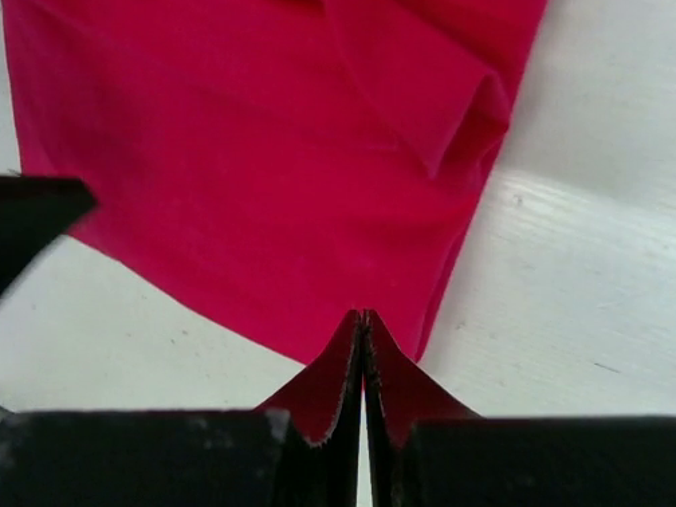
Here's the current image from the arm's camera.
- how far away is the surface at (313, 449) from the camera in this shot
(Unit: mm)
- ~42 mm
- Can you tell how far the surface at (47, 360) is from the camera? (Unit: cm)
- ~40.8 cm
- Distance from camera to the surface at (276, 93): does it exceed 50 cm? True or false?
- False
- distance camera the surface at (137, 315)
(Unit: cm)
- ~33.3 cm
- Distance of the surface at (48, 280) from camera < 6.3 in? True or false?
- False
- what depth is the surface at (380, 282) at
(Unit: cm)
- ~22.4 cm
